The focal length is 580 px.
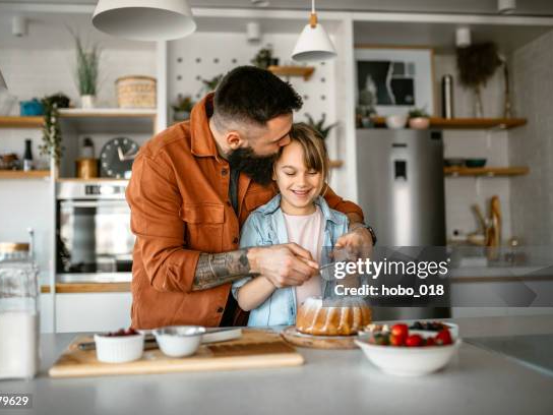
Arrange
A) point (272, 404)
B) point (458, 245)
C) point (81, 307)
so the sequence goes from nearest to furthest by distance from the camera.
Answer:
point (272, 404)
point (81, 307)
point (458, 245)

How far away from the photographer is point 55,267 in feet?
13.4

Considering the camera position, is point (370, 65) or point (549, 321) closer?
point (549, 321)

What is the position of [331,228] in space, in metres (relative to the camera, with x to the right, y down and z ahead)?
(0.21, 0.08, 2.14)

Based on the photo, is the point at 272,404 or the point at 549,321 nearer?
the point at 272,404

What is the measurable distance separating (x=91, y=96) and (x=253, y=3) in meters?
1.39

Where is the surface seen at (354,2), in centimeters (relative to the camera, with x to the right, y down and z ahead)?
(58, -153, 431)

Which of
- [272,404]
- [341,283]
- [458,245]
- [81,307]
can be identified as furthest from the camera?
[458,245]

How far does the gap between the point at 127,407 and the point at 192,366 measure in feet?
0.84

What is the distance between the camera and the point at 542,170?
16.3ft

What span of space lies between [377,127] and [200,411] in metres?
4.12

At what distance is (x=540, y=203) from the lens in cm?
497

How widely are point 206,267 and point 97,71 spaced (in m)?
3.35

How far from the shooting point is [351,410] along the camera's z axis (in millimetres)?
995

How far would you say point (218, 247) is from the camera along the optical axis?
201 cm

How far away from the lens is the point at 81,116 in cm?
421

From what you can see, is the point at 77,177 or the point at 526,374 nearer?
the point at 526,374

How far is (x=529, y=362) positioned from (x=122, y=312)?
10.6 feet

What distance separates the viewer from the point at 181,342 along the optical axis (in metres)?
1.29

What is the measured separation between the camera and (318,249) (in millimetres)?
2107

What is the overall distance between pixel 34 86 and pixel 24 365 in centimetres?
404

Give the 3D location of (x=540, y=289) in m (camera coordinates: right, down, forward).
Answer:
(1.68, 0.52, 3.71)

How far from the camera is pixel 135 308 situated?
78.5 inches
